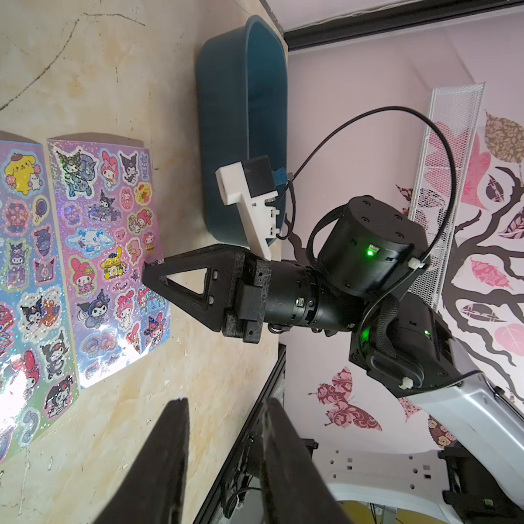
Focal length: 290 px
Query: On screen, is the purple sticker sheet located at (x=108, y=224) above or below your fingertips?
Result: Above
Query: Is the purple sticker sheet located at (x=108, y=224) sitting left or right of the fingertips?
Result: Left
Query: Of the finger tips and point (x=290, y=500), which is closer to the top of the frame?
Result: The finger tips
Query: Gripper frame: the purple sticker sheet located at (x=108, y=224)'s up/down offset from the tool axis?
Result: 0.004 m up
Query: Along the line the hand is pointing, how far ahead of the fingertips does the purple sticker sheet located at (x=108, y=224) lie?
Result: ~0.147 m
